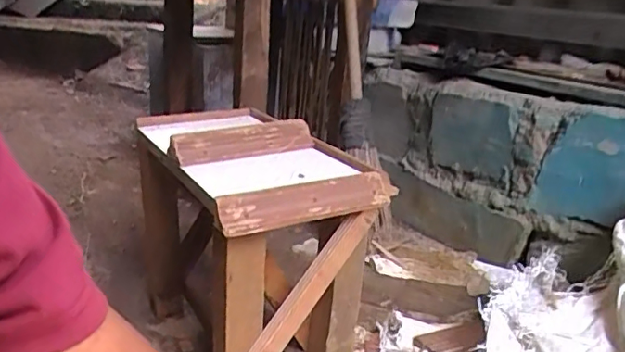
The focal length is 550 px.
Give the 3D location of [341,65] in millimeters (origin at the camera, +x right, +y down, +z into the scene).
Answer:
(75, -285, 1407)

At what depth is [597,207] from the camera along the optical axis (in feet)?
3.11

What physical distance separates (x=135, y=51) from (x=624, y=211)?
2.35 meters

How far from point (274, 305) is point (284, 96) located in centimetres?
104.6

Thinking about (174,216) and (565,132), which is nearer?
(174,216)

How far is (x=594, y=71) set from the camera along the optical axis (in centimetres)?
113.2

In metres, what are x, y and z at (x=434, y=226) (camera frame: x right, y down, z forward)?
(0.263, 0.109, 1.180)

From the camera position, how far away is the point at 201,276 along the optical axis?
81.1cm

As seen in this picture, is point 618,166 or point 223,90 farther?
point 223,90

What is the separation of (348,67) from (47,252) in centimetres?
99.7

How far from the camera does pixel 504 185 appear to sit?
107.2 cm

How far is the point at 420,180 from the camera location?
48.45 inches

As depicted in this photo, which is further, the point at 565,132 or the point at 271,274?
the point at 565,132

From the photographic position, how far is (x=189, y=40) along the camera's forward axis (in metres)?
1.37

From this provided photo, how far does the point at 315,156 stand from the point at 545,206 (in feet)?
1.73

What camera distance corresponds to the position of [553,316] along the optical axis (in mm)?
738

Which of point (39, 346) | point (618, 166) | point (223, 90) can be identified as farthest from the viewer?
point (223, 90)

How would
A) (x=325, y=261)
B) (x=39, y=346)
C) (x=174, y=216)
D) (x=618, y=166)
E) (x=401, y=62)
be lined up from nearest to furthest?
(x=39, y=346) → (x=325, y=261) → (x=174, y=216) → (x=618, y=166) → (x=401, y=62)

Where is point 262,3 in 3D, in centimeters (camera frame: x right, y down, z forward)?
(-9.8, -34.2, 108.1)

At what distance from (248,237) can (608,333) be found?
0.50 metres

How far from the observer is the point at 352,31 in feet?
3.76

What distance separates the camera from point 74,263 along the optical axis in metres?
0.22

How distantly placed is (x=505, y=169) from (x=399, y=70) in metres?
0.43
